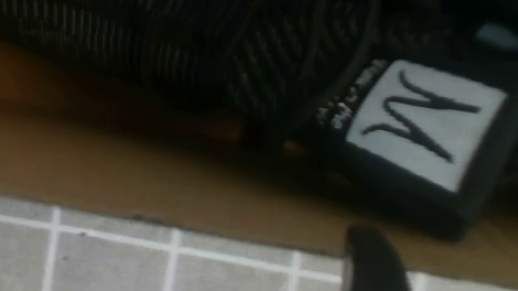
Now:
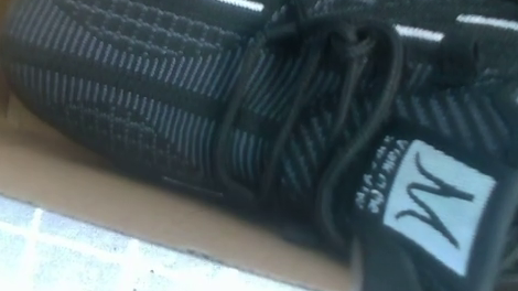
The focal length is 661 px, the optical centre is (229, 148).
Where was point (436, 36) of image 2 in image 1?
moved
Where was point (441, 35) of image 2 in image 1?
moved
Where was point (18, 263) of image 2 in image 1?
out of view
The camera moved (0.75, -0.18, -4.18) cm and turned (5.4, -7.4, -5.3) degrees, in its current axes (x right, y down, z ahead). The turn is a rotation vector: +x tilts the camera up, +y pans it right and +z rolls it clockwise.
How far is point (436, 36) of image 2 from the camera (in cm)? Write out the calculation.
In image 1: it moved, so can't triangulate
Estimated depth ≈ 20.5 cm
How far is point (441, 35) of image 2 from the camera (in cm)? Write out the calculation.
In image 1: it moved, so can't triangulate
Estimated depth ≈ 20.5 cm
